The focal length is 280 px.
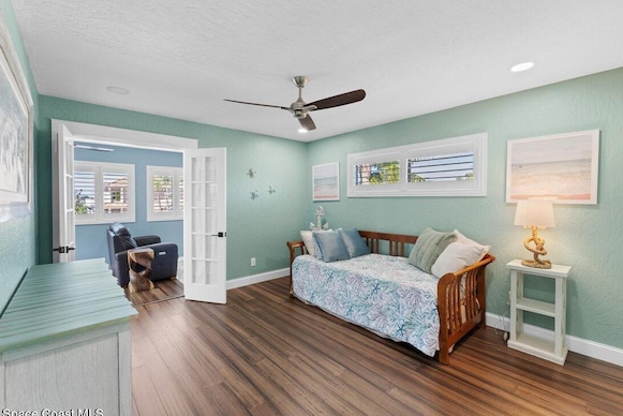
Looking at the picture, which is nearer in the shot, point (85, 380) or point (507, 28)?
point (85, 380)

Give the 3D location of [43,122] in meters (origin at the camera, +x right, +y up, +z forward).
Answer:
(-2.80, 0.89, 2.81)

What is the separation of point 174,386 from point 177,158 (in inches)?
219

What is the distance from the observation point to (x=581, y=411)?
189 centimetres

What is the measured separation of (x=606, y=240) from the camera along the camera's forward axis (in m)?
2.47

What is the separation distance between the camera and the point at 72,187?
9.32ft

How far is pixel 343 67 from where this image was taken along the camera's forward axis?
7.58 feet

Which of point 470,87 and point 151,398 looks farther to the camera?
point 470,87

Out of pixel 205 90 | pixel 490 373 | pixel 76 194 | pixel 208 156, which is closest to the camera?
pixel 490 373

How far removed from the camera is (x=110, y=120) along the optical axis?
321 cm

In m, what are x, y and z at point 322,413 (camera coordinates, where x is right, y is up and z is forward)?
(0.06, -1.32, 1.82)

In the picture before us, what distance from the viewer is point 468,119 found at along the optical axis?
128 inches

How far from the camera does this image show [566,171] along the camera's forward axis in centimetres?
262

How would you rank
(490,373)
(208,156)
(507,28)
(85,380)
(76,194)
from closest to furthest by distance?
(85,380) < (507,28) < (490,373) < (208,156) < (76,194)

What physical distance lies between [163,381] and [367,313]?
1881 mm

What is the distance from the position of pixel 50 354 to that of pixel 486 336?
11.1ft

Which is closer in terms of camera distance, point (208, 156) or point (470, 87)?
point (470, 87)

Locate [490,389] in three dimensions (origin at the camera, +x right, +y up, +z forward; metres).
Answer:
(1.28, -1.30, 2.07)

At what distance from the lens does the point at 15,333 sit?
1007 mm

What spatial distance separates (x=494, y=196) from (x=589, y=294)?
1119mm

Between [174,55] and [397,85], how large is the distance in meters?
1.96

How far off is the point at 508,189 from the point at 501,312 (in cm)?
129

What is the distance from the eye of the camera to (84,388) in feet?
3.73
